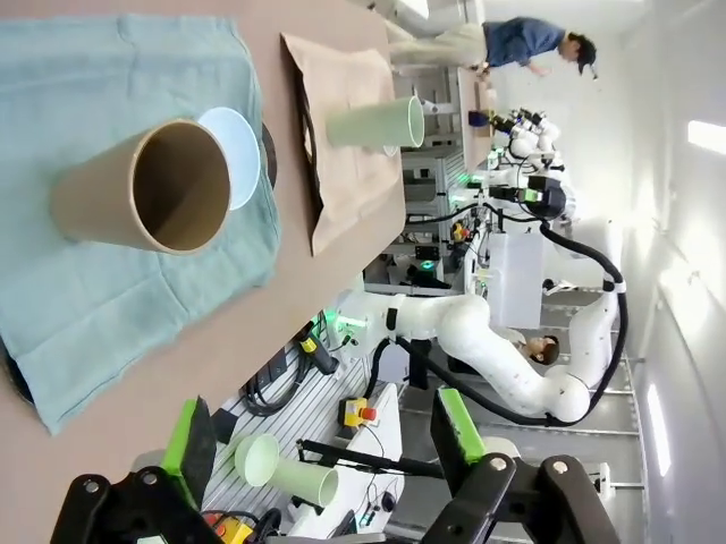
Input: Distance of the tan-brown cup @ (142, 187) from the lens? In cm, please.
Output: 30.2 cm.
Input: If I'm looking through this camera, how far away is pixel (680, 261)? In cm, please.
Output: 293.2 cm.
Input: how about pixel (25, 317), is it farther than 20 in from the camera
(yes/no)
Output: No.
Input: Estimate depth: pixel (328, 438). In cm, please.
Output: 112.0 cm.
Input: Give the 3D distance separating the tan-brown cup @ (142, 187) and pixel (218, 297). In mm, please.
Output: 191 mm.
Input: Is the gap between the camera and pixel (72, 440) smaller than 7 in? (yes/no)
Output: No.
